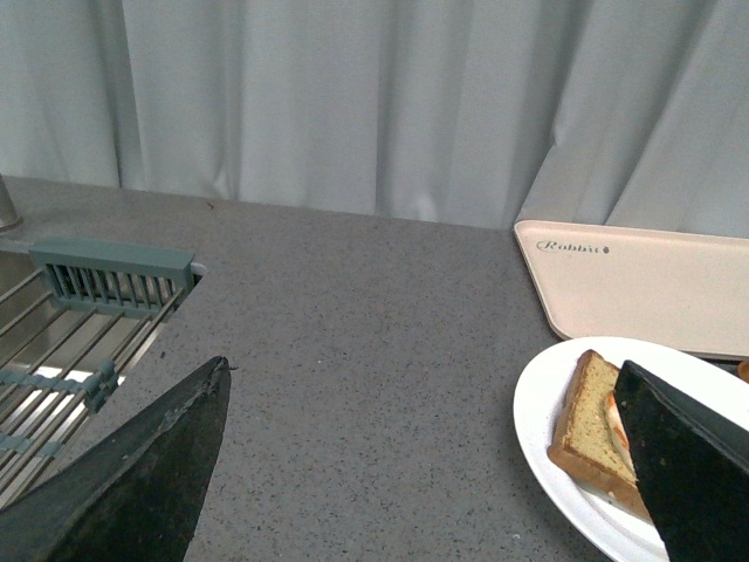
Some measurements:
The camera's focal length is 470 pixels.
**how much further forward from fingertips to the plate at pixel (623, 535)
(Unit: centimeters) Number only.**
9.1

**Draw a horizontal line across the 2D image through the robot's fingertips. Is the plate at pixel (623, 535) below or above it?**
below

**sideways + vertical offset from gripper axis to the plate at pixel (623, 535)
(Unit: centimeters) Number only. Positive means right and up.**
14.3, -20.8

